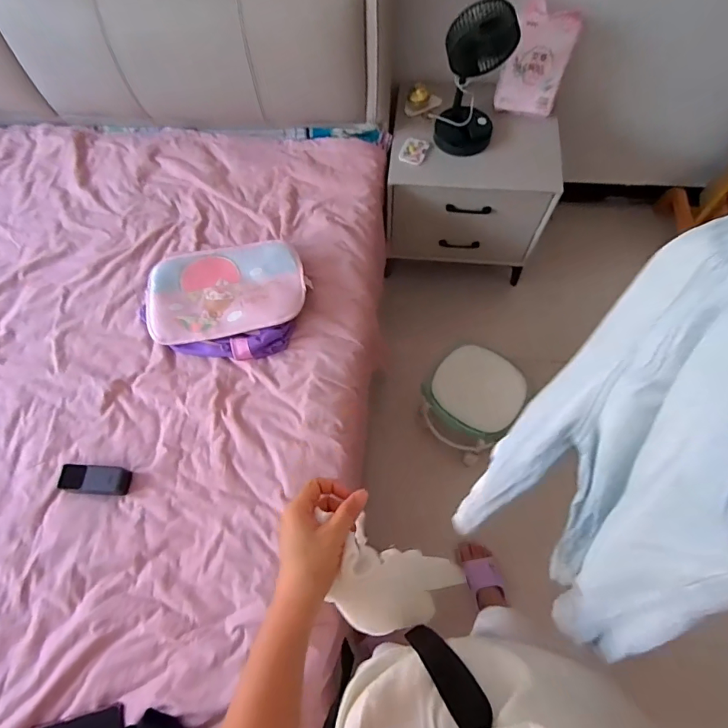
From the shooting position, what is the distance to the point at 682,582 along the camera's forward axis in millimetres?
258

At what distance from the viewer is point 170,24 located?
41.17 inches

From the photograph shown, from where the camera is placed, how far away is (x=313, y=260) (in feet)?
3.660

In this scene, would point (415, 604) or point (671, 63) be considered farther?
point (671, 63)

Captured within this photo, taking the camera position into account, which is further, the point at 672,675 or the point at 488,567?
the point at 488,567

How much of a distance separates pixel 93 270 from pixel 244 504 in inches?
28.52

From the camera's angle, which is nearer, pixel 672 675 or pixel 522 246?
pixel 672 675

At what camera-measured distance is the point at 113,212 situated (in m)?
1.174

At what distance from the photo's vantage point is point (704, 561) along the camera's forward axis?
0.239 metres

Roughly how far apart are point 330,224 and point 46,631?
3.480 ft

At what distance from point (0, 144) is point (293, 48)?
90.6 centimetres

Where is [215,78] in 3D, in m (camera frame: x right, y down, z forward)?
(-0.387, -0.735, 1.138)

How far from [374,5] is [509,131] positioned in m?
0.483

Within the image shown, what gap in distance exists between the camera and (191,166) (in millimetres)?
1229

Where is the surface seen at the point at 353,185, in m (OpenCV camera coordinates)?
(-0.031, -0.476, 1.182)

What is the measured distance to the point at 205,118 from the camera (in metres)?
1.235

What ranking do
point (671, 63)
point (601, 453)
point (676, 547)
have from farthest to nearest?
point (671, 63) > point (601, 453) > point (676, 547)

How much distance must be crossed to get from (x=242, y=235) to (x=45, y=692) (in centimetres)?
103.4

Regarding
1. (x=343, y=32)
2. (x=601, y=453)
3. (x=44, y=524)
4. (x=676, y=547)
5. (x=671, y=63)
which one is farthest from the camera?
(x=671, y=63)

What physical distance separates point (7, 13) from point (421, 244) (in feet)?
3.982

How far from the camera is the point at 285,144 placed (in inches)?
49.45

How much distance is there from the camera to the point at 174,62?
43.95 inches

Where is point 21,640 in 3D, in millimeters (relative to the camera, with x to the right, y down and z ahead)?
(-650, 523, 806)
